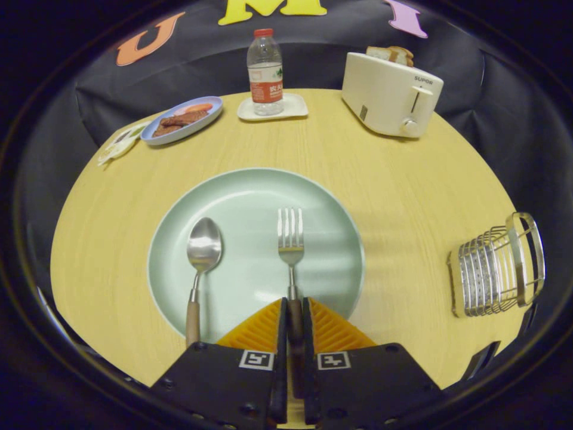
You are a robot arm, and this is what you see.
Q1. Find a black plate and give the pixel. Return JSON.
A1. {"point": null}

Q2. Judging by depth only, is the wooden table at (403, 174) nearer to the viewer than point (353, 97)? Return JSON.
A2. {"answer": true}

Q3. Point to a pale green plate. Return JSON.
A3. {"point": [324, 197]}

